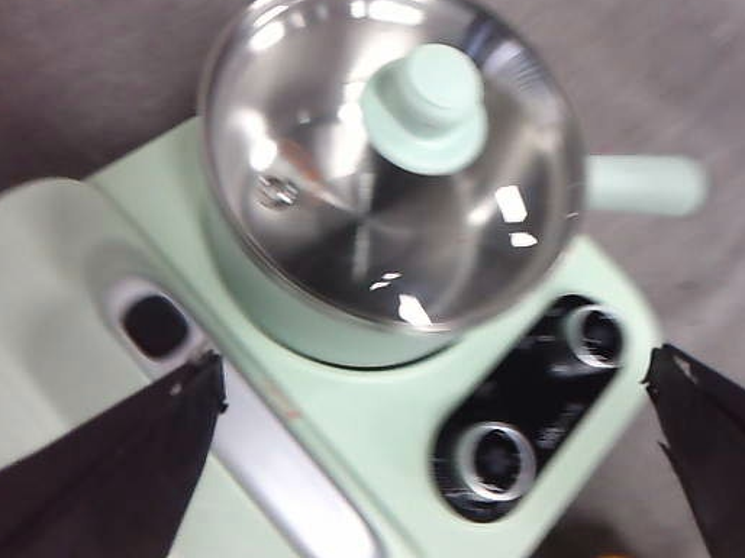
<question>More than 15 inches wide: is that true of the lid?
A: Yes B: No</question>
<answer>B</answer>
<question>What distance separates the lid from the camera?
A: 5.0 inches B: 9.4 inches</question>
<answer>B</answer>
